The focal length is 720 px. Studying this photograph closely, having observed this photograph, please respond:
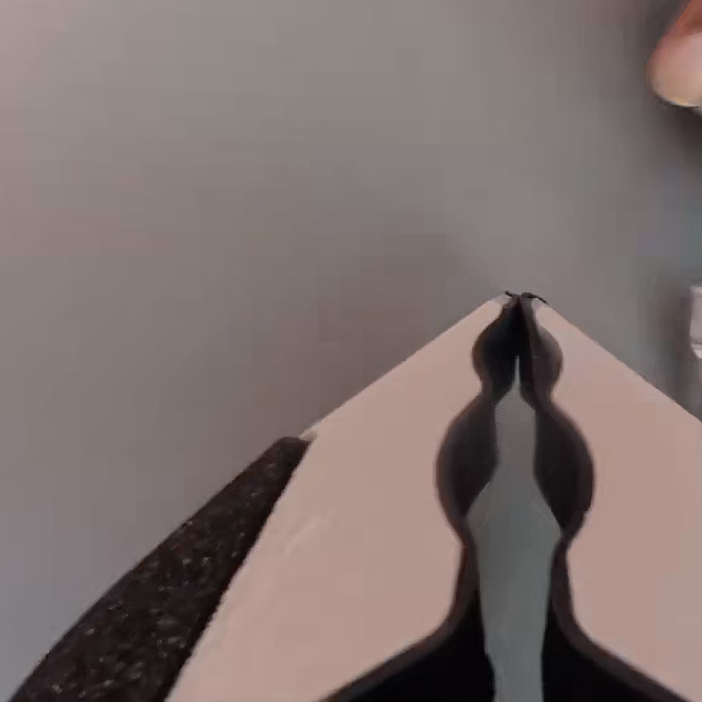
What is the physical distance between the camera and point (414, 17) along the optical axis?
0.609 ft

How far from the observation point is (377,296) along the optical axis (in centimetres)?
16.2

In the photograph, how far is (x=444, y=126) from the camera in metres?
0.18

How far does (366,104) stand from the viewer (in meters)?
0.17

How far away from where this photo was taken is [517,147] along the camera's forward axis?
18.5cm

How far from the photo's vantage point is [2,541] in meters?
0.13
